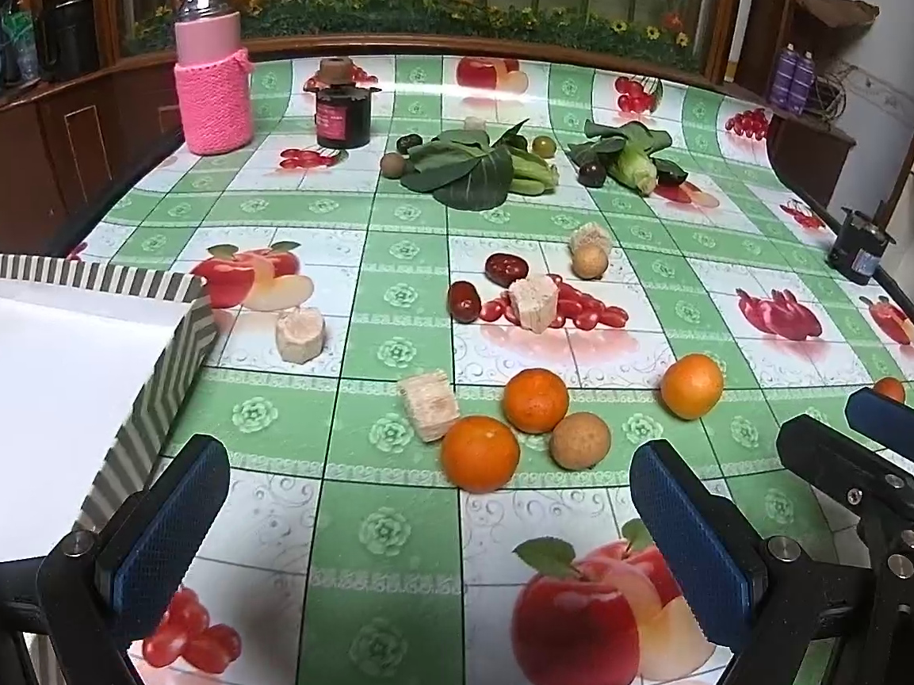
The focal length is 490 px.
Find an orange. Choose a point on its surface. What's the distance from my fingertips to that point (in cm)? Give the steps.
Where the fingertips would meet: pixel (428, 439), depth ≈ 13.1 cm
Orange: pixel (480, 446), depth ≈ 18.9 cm
Forward = object depth - fingertip depth = 18.9 - 13.1 = 5.8 cm
Right of the fingertips ≈ 2.1 cm
Down from the fingertips ≈ 1.9 cm
Total distance = √(forward² + right² + down²) = √(5.8² + 2.1² + 1.9²) = 6.5 cm
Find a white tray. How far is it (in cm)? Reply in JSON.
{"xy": [22, 396], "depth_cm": 19.6}
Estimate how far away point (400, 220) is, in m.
0.366
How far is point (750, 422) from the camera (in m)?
0.232
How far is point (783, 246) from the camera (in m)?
0.400
